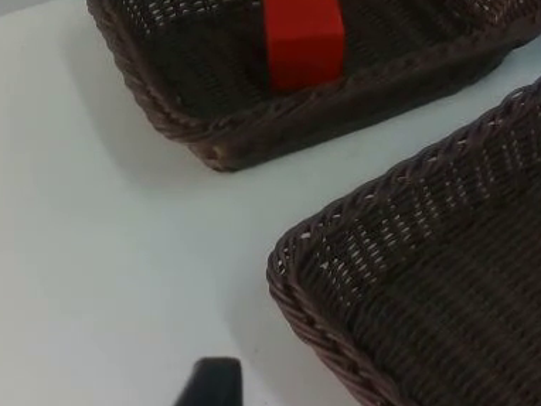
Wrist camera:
depth from camera for the spot at [29, 132]
(Unit: inches) Number only. 23.8
Range to the spot at [313, 358] in inches? Number only. 19.3
What's the distance to the spot at [190, 10] from the camera position in inches? Number only. 25.2
camera distance: the spot at [514, 338] less than the spot at [238, 0]? Yes
Depth reading at the spot at [38, 227] in inches? Number only. 21.7
